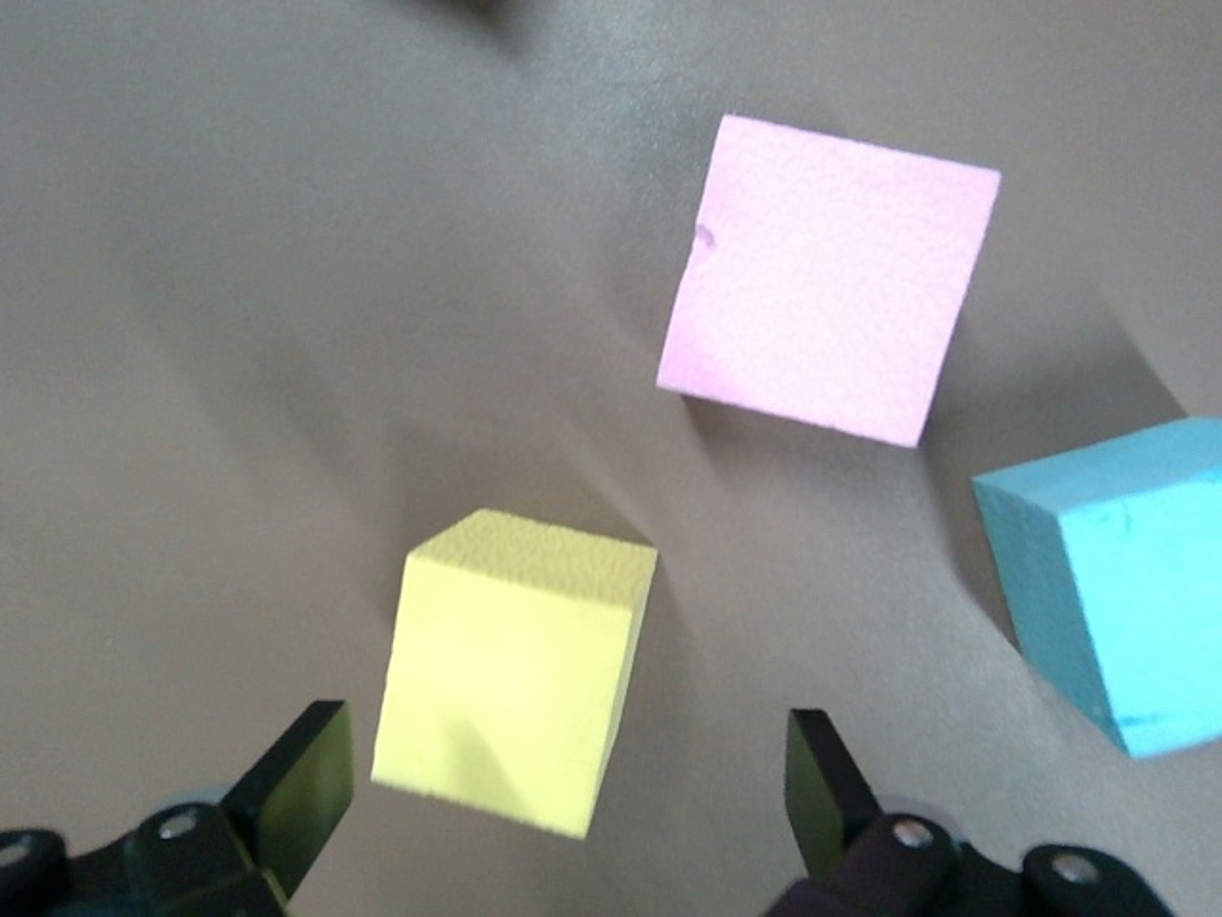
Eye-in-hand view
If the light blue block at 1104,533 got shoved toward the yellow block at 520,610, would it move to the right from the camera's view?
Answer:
no
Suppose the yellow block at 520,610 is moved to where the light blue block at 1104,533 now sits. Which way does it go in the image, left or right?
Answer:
right
